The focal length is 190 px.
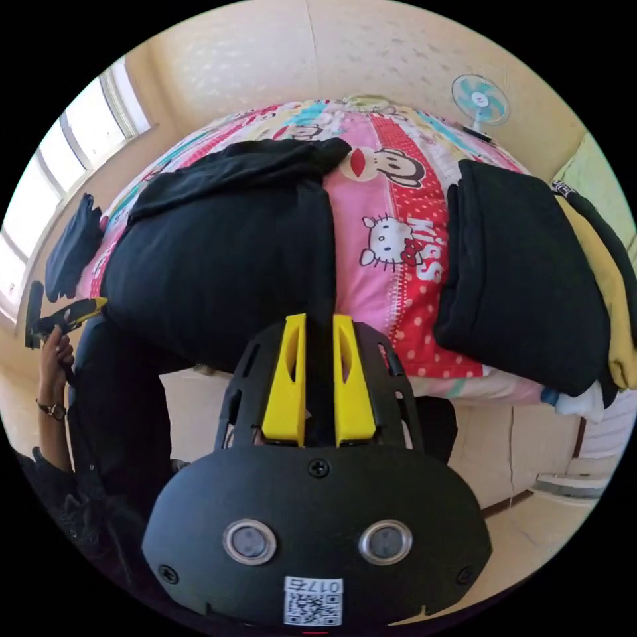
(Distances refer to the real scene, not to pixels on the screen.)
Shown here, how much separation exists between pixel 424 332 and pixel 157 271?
354 mm

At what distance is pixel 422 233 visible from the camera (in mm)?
193

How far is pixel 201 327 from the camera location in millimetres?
191

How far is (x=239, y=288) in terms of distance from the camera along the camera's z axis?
188mm

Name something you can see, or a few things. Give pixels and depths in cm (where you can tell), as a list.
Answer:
- small dark garment [73, 249]
- black long sleeve [225, 252]: 20.3 cm

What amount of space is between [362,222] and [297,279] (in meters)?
0.108

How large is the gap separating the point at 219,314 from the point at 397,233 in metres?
0.219

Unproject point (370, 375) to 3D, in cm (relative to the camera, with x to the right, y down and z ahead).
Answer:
(2.3, 2.2, 8.0)

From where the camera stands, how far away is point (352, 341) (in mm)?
97

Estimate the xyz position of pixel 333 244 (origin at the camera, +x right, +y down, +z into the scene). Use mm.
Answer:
(15, -87, 189)

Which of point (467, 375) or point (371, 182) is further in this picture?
point (371, 182)

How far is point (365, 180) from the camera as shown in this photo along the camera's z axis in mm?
248

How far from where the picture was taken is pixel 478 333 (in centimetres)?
11.6

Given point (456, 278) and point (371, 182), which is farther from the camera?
point (371, 182)

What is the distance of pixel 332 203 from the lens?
22.5 cm

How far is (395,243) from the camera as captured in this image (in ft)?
0.597

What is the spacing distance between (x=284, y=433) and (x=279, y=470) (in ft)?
0.053

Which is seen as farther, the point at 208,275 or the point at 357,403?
the point at 208,275
